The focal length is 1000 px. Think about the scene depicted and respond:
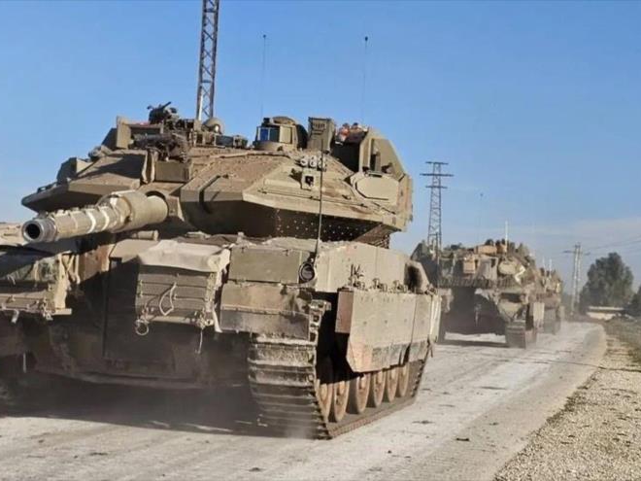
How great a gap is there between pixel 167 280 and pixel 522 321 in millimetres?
21848

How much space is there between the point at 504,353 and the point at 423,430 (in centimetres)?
1671

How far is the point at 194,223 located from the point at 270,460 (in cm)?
360

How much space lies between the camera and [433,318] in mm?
14970

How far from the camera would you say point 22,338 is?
11.1 meters

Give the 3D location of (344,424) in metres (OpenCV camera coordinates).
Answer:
(0.27, 2.08, 11.34)

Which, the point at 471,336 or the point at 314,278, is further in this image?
the point at 471,336

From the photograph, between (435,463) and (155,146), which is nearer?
(435,463)

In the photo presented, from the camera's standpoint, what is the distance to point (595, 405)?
14884 millimetres

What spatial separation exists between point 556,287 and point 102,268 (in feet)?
132

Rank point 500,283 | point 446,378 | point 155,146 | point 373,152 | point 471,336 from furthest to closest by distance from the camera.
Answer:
point 471,336 > point 500,283 > point 446,378 > point 373,152 > point 155,146

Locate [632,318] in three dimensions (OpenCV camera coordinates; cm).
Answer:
(2459, 612, 7918)

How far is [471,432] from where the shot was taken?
1163 centimetres

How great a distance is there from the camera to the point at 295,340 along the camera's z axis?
9.70m

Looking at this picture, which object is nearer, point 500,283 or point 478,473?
point 478,473

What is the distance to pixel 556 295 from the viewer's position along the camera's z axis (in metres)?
47.0

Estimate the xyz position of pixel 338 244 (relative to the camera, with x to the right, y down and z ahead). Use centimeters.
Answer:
(19, 4, 1083)

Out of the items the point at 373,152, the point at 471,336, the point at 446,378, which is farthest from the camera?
the point at 471,336

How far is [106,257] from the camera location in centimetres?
1078

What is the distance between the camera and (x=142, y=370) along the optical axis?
35.8 feet

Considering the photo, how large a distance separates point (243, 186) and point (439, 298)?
16.5 ft

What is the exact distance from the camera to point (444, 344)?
31837 mm

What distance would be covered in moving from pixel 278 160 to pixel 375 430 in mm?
3643
